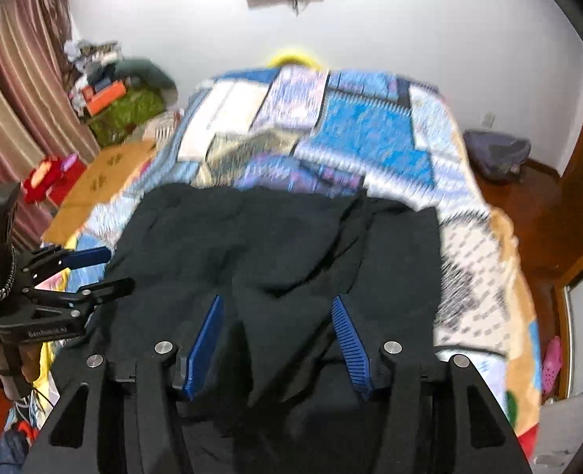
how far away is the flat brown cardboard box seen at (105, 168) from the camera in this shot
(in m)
0.708 metres

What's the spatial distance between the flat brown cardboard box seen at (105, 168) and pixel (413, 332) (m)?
1.031 metres

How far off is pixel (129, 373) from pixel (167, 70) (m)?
1.877 metres

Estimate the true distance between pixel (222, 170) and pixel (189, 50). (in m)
1.352 metres

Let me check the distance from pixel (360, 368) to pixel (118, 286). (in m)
0.180 metres

